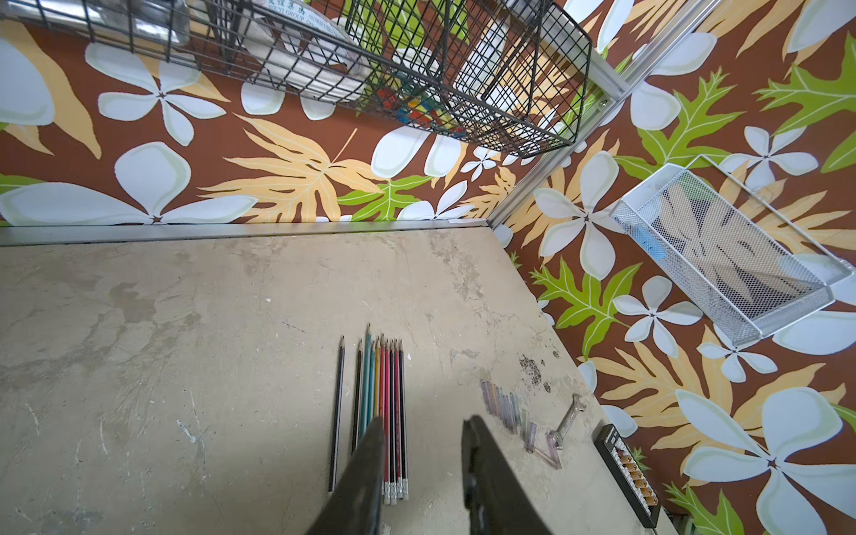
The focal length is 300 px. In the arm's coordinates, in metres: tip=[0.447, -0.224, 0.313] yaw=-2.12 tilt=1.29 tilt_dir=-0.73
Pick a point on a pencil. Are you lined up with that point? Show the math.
Pencil: pixel (334, 446)
Where the gripper would land if lowered vertically: (261, 527)
Error right in the image ≈ 0.053 m
Error up in the image ≈ 0.069 m
Image right, in the arm's axes = (cos(yaw), sin(yaw)) = (cos(-2.12), sin(-2.12)) = (-0.522, -0.853)
Image up, in the arm's axes = (-sin(yaw), cos(yaw)) = (0.853, -0.522)
Move = error right * image right + error up * image up = 0.053 * (-0.522, -0.853) + 0.069 * (0.853, -0.522) = (0.031, -0.081) m
New position = tip + move = (0.447, -0.224) + (0.031, -0.081) = (0.478, -0.305) m
Distance to move = sqrt(0.031^2 + (-0.081)^2) = 0.087 m
Lined up (within 0.02 m)? 0.087 >= 0.02, so no
